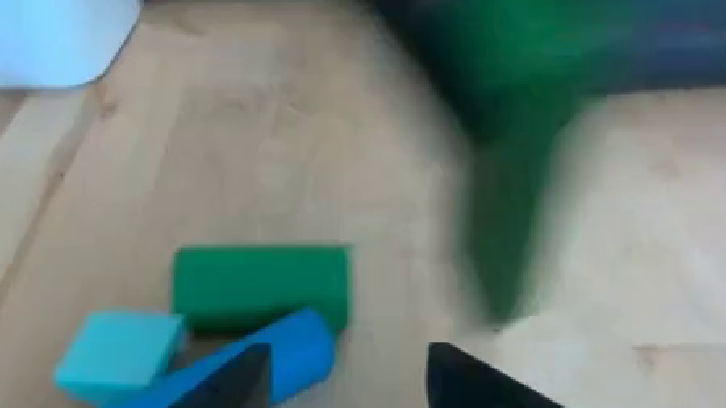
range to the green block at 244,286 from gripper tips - 7.3 centimeters
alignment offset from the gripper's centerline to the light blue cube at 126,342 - left by 6.8 centimeters, down by 2.5 centimeters
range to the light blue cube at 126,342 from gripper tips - 9.2 centimeters
